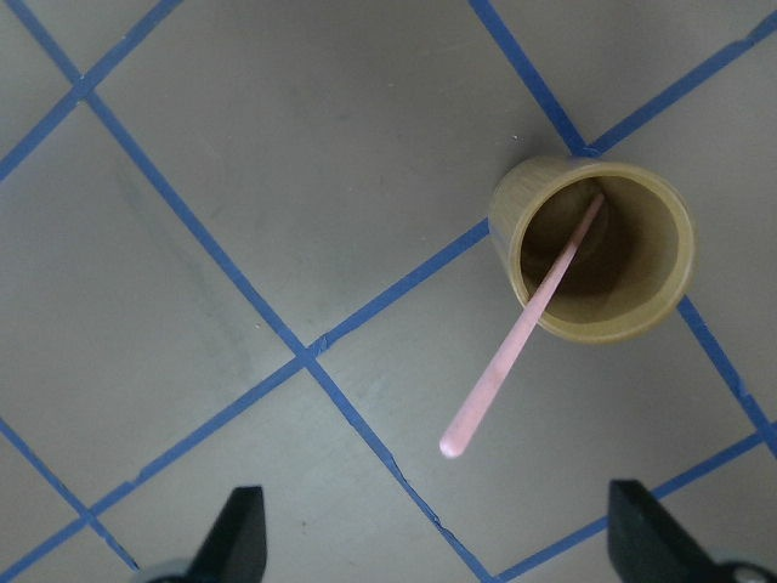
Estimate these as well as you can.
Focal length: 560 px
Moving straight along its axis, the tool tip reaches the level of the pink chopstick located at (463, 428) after 3 centimeters.
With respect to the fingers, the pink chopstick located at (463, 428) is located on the right.
